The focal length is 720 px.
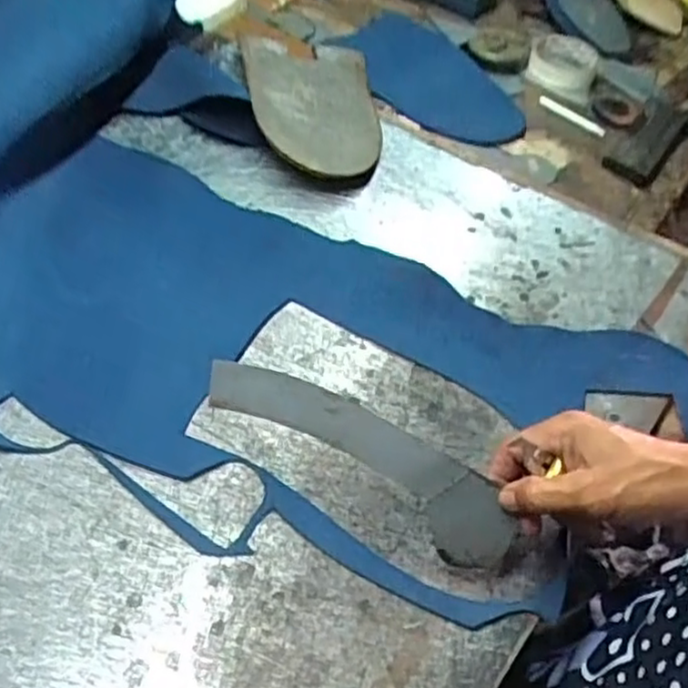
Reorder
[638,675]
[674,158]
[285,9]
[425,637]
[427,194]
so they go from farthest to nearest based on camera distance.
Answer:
[285,9] > [674,158] > [427,194] > [425,637] > [638,675]

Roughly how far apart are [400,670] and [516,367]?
0.256 m

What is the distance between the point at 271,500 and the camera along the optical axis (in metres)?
0.512

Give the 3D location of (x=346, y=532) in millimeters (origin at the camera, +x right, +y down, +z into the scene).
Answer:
(2, 132, 500)

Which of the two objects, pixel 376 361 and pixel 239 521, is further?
pixel 376 361

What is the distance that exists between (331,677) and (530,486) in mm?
170

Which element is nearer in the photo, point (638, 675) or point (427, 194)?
point (638, 675)

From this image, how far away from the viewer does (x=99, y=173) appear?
728 mm

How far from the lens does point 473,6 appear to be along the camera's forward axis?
3.358 ft

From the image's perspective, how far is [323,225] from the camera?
2.225ft

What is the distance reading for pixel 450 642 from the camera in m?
0.458

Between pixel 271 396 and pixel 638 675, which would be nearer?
pixel 638 675

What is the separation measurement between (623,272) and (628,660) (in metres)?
0.393

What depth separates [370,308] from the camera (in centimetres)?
61.2

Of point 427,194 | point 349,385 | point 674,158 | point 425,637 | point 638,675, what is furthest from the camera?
point 674,158

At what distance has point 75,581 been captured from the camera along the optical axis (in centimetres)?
47.1

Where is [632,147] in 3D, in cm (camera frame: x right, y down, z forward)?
(32.6, -22.1, 81.6)

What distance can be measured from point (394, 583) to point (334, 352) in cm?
19.4

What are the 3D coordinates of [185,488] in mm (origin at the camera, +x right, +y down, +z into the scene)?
(-114, 103, 515)

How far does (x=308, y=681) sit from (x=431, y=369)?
257 mm

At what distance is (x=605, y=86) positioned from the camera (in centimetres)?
88.3

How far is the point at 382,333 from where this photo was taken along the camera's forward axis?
1.980ft

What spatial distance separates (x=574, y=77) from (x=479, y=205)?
0.297 meters
